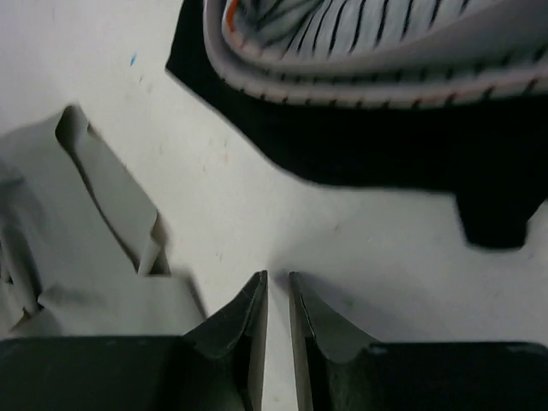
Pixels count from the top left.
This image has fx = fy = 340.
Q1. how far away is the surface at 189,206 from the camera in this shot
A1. 6.8 inches

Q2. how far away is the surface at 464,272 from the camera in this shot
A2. 4.8 inches

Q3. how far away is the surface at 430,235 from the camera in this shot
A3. 4.9 inches

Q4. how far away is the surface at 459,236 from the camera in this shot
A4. 4.7 inches

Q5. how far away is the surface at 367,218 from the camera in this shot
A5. 5.2 inches

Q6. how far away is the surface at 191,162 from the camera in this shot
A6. 6.6 inches

